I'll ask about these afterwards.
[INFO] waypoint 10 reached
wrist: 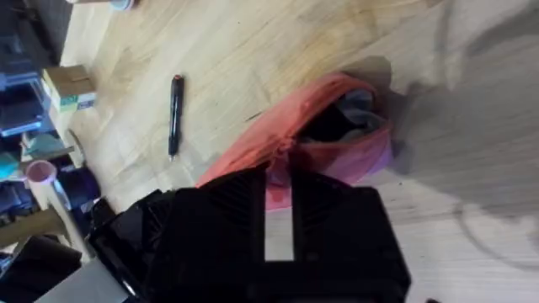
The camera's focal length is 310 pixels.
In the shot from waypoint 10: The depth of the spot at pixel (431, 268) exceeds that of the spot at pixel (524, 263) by 1.8 in.
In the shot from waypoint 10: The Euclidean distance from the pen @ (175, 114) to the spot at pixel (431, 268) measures 13.1 in.
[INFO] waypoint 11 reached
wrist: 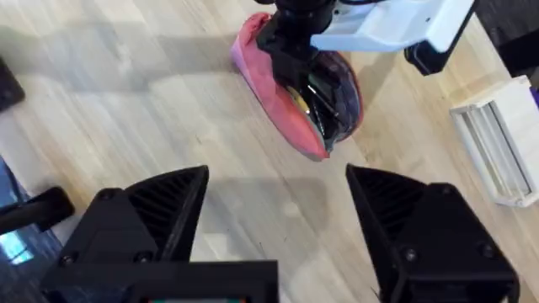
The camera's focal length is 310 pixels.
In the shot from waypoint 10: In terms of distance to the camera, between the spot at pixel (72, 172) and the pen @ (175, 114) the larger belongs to the spot at pixel (72, 172).
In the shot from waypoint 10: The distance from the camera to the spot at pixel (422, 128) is 8.3 in.
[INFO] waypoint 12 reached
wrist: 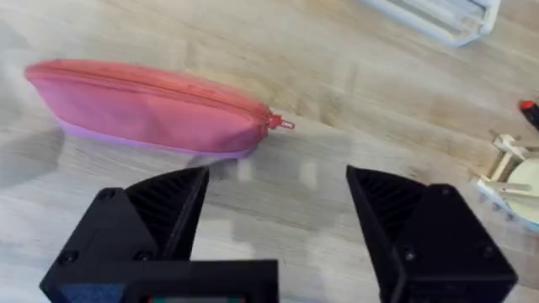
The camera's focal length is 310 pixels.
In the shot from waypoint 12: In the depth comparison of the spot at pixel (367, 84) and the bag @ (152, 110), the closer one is the bag @ (152, 110).
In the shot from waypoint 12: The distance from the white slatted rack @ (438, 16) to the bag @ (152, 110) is 15.1 in.
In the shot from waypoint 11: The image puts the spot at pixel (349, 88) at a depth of 16.3 in.
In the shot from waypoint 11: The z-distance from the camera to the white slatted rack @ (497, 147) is 20.0 in.
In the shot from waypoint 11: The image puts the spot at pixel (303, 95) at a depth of 16.5 in.
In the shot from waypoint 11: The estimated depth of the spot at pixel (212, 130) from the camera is 18.6 in.
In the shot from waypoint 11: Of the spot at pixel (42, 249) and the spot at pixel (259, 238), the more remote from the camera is the spot at pixel (42, 249).
